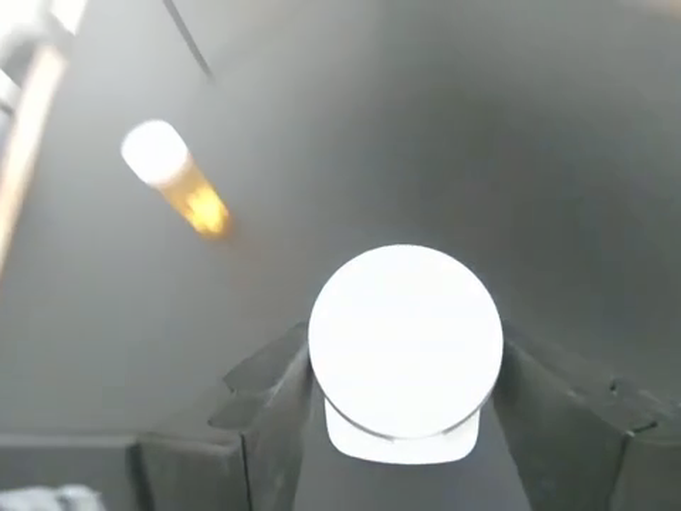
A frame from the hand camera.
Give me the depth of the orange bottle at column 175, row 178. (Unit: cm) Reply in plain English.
I'd say 21.7 cm.
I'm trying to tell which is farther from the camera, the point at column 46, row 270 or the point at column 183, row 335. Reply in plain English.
Probably the point at column 46, row 270.
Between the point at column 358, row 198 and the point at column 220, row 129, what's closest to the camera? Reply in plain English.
I'd say the point at column 358, row 198.
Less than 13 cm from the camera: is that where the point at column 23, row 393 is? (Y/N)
N
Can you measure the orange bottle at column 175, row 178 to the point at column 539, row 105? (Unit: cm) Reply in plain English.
It's about 20.1 cm.
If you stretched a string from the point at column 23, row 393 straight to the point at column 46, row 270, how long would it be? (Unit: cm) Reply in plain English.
roughly 7.3 cm
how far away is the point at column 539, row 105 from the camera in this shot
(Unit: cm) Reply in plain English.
The point at column 539, row 105 sits about 25.9 cm away.
